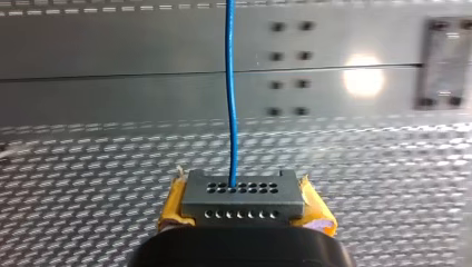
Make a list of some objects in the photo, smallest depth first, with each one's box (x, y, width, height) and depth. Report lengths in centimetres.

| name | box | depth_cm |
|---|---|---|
| metal plate | [417, 17, 55, 92] | 35.7 |
| metal plate | [0, 1, 472, 78] | 36.1 |
| metal plate | [0, 113, 472, 154] | 40.0 |

